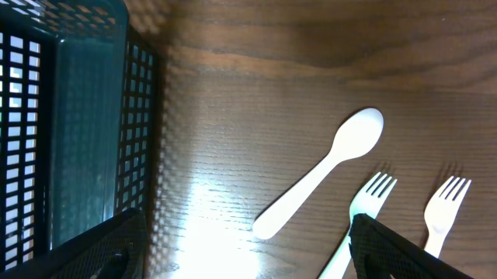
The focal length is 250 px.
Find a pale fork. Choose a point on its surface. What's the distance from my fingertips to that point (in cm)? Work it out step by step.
Where the fingertips would meet: pixel (245, 230), depth ≈ 9.5 cm
Pale fork: pixel (444, 204), depth ≈ 22.6 cm
Ahead = object depth − fingertip depth = 22.6 − 9.5 = 13.1 cm
Right of the fingertips ≈ 18.0 cm
Down from the fingertips ≈ 2.5 cm
Total distance = √(ahead² + right² + down²) = √(13.1² + 18.0² + 2.5²) = 22.4 cm
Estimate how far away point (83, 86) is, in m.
0.24
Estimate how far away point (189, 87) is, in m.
0.24
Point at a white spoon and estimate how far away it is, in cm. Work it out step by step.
Location: (358, 135)
Opposite edges: (256, 236), (380, 113)
Apparent size = √((380 − 256)² + (236 − 113)²) = 175 px
Physical size ≈ 16.3 cm
Depth = focal length × physical size ÷ apparent size = 250 × 16.3 ÷ 175 = 23.3 cm
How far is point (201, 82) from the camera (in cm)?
23.5
